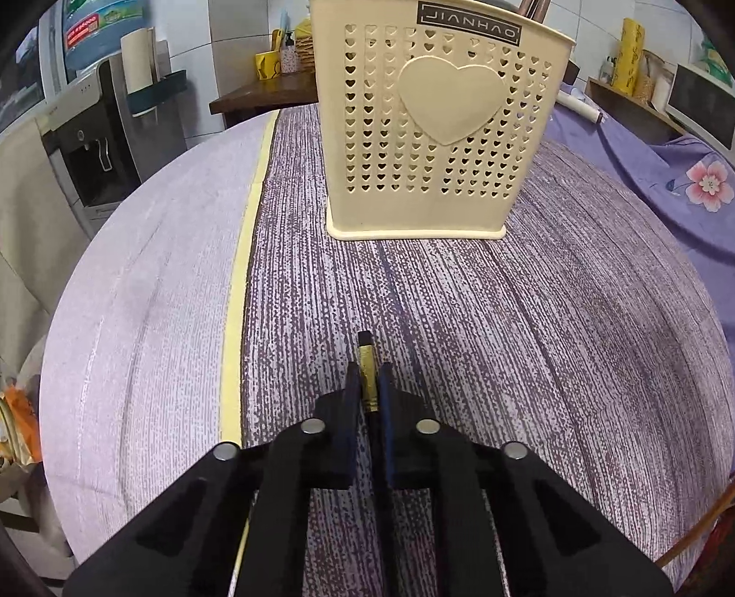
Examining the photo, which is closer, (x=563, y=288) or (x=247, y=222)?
(x=563, y=288)

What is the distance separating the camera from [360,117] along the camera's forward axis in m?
0.12

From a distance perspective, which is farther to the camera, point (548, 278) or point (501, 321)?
point (548, 278)

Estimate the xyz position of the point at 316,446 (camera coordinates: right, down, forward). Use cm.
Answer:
(-1.4, 4.1, 7.1)

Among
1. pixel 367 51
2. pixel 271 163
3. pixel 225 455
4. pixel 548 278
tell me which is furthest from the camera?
pixel 271 163

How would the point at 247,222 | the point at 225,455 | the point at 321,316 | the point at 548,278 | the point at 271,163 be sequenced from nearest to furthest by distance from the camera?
1. the point at 225,455
2. the point at 321,316
3. the point at 548,278
4. the point at 247,222
5. the point at 271,163

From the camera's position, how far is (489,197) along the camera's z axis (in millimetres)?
168

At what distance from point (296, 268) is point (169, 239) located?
123 mm

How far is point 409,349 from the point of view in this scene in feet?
0.46

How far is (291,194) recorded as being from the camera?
0.22m

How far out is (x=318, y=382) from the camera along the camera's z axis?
12.8 cm

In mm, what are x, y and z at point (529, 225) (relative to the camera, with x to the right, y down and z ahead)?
(137, -62, 210)

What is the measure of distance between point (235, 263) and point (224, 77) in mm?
809

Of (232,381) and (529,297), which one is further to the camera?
(529,297)

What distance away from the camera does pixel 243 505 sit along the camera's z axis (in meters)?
0.06

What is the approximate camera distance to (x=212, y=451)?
0.203ft

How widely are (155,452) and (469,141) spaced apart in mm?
234

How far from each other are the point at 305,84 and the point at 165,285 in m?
0.70

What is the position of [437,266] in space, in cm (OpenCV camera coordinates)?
(4.4, -2.0, 17.5)

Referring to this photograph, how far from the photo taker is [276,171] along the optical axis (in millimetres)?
250

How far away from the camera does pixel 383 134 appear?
13.4cm

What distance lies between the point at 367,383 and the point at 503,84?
160 mm

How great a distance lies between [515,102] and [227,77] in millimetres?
880
